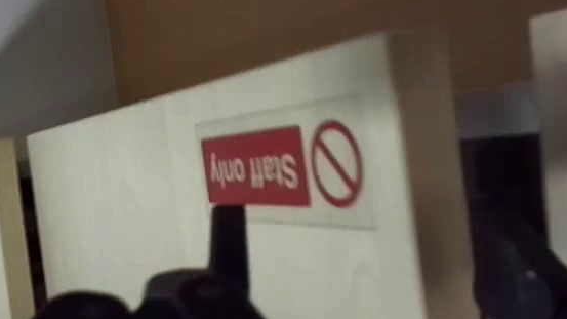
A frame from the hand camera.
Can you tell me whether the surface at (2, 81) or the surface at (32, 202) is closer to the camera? The surface at (32, 202).
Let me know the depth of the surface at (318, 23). 75.8 cm.
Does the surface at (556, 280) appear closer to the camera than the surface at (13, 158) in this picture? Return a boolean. True
